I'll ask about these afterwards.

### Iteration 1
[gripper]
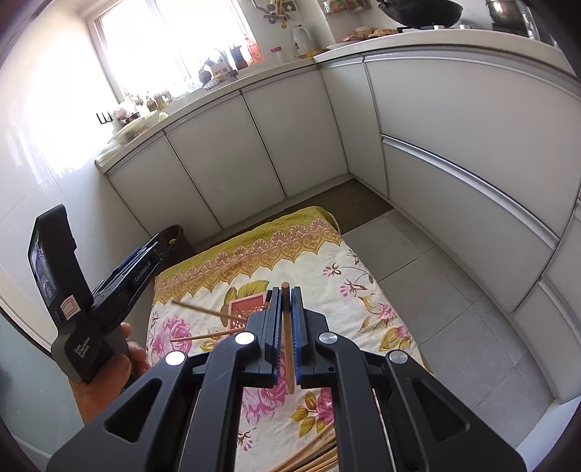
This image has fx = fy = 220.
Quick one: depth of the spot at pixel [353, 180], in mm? 1305mm
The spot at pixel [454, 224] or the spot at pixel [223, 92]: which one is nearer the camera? The spot at pixel [454, 224]
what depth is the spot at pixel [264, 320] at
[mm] 91mm
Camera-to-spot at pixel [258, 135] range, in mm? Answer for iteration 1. 1002mm

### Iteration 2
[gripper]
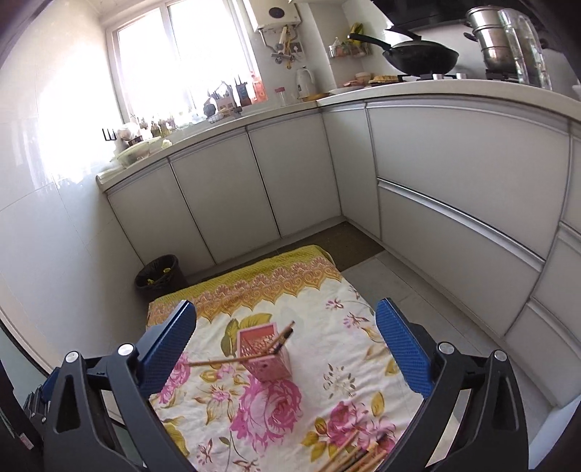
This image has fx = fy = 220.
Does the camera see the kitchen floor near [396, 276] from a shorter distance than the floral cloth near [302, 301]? No
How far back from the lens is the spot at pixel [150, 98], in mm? 1212mm
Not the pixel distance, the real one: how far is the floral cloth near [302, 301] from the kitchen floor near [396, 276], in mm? 596mm
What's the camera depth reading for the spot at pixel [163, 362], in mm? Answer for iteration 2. 75mm
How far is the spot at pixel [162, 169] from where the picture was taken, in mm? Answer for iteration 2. 925mm
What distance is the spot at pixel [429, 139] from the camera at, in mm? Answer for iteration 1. 519mm
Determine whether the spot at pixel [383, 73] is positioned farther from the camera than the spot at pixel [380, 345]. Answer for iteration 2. Yes
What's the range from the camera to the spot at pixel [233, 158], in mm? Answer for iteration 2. 1018mm
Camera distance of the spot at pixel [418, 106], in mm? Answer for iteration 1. 481mm
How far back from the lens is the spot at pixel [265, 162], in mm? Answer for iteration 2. 1078mm
